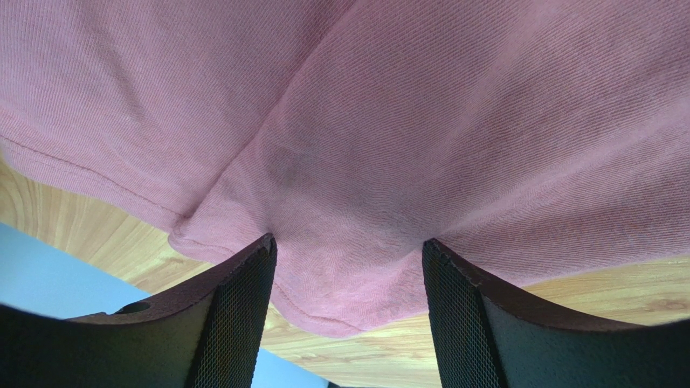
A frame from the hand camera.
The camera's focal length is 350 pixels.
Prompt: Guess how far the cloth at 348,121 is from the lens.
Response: 9.9 centimetres

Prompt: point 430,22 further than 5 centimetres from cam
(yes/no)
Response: yes

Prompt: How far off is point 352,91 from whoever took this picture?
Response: 9.1 centimetres

